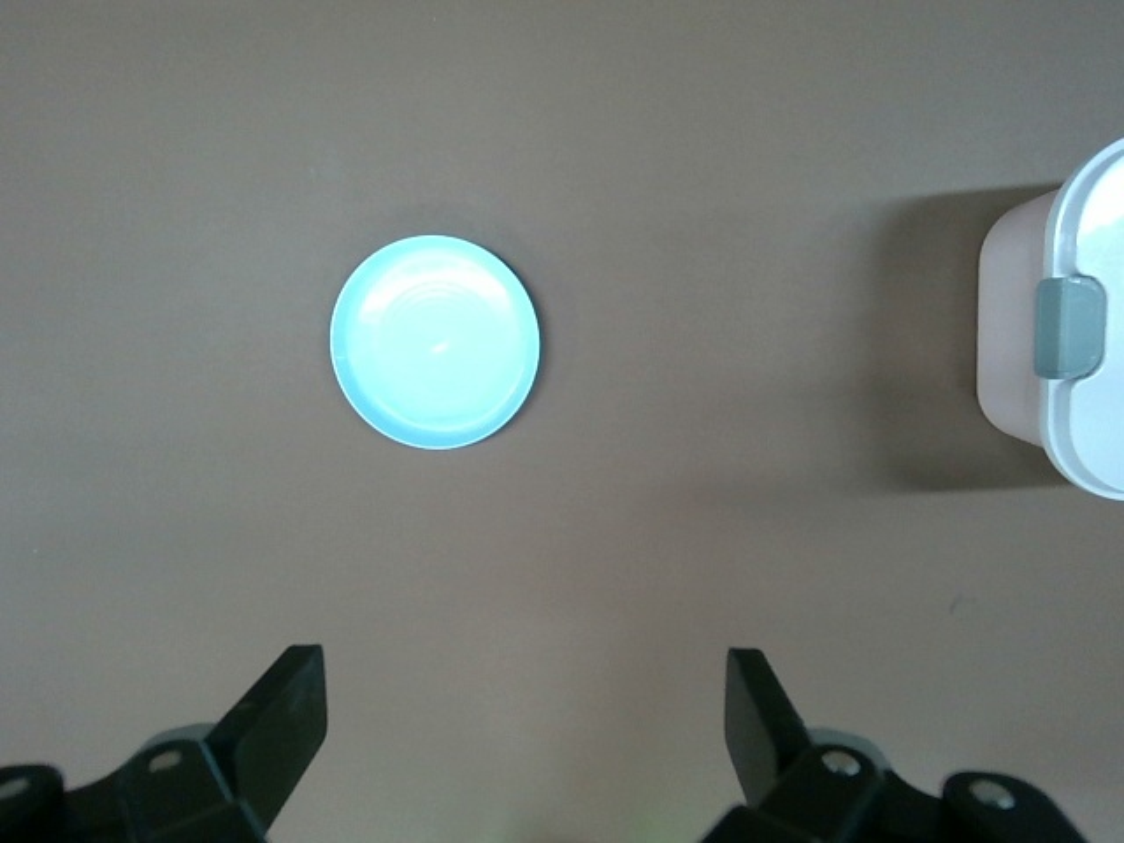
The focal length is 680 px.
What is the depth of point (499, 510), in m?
0.630
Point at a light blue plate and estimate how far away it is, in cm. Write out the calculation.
Location: (432, 341)
Endpoints: (434, 236), (434, 448)
Size in the image = 448 − 236 = 212 px
Real size ≈ 18.5 cm
Distance from the camera = focal length × real size ÷ size in the image = 680 × 18.5 ÷ 212 = 59.3 cm
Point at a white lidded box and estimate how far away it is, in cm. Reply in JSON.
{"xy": [1072, 334], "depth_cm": 42.9}
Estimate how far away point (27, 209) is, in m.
0.608
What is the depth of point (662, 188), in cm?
57.9
